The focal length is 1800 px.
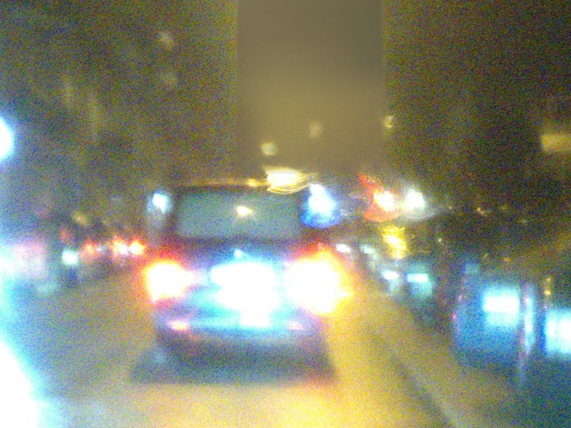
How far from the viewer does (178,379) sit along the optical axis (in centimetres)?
1867

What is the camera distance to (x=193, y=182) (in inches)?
752

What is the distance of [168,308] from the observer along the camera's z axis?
1903 centimetres

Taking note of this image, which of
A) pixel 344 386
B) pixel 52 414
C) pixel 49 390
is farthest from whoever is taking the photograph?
pixel 344 386

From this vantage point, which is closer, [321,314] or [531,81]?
[321,314]

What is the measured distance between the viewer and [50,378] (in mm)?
17798

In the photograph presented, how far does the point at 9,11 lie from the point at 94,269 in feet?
46.2

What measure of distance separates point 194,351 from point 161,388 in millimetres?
2296

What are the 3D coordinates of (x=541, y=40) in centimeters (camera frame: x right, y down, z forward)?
(480, -324, 3401)

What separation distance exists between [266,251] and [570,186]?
16.2 meters

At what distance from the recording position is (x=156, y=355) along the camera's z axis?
61.8 feet

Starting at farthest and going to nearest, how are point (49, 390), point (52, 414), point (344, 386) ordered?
point (344, 386)
point (49, 390)
point (52, 414)

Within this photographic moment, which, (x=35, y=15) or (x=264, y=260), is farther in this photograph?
(x=35, y=15)

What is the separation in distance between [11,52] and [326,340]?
34.8 meters

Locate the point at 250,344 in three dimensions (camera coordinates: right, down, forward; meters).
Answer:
(-0.37, 1.35, 18.91)

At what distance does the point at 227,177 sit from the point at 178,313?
5.04 ft

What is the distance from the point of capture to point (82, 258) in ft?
132

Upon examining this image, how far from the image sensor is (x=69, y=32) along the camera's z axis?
212 ft

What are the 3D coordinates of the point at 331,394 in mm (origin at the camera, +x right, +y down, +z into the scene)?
(411, 1608, 16179)

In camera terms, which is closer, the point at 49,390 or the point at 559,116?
the point at 49,390

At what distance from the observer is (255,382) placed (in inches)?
734

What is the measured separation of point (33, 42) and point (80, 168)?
231 inches

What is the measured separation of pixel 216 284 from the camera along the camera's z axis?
744 inches
